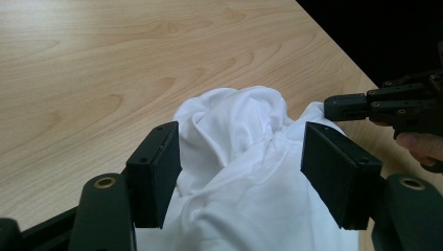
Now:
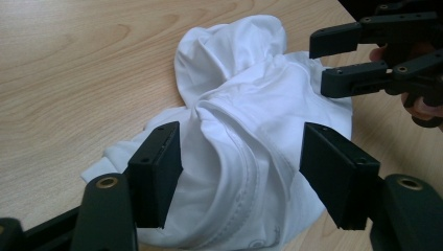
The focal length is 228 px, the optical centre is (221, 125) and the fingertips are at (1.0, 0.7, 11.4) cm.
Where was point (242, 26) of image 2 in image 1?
[240, 103]
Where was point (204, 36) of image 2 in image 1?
[199, 112]
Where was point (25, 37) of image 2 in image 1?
[9, 120]
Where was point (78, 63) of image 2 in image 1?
[64, 144]
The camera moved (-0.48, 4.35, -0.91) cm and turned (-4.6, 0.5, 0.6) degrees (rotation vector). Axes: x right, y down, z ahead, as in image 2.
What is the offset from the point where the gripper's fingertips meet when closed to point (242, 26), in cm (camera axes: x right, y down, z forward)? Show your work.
Match in image 1: (240, 103)
Lens distortion: small
Without the rotation = (240, 103) rotated by (4.6, -0.5, -0.6) degrees = (238, 84)
Disparity in y = 84 − 26 = 58 px
Pixels from centre = 84 − 125 = -41 px
Depth = (focal length × move down − pixels from centre × move ahead) / disparity = (228 × 4.35 − (-41) × (-0.91)) / 58 = (991.8 − 37.31) / 58 = 954.49 / 58 = 16.5 cm
Right of the camera = (x − centre x) × depth / focal length = (242 − 221) × 16.5 / 228 = 1.5 cm
Down from the camera = (y − centre y) × depth / focal length = (26 − 125) × 16.5 / 228 = -7.2 cm
Offset = (right, down, depth) − fingertips = (1.5, -7.2, 16.5) − (1.0, 0.7, 11.4) = (0.5, -7.9, 5.1) cm
Between the fingers? no
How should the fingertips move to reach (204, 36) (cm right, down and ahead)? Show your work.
Match in image 1: (199, 112)
Lens distortion: small
Without the rotation = (199, 112) rotated by (4.6, -0.5, -0.6) degrees = (197, 94)
Disparity in y = 94 − 36 = 58 px
Pixels from centre = 94 − 125 = -31 px
Depth = (focal length × move down − pixels from centre × move ahead) / disparity = (228 × 4.35 − (-31) × (-0.91)) / 58 = (991.8 − 28.21) / 58 = 963.59 / 58 = 16.6 cm
Right of the camera = (x − centre x) × depth / focal length = (204 − 221) × 16.6 / 228 = -1.2 cm
Down from the camera = (y − centre y) × depth / focal length = (36 − 125) × 16.6 / 228 = -6.5 cm
Offset = (right, down, depth) − fingertips = (-1.2, -6.5, 16.6) − (1.0, 0.7, 11.4) = (-2.2, -7.2, 5.2) cm
Between the fingers? no
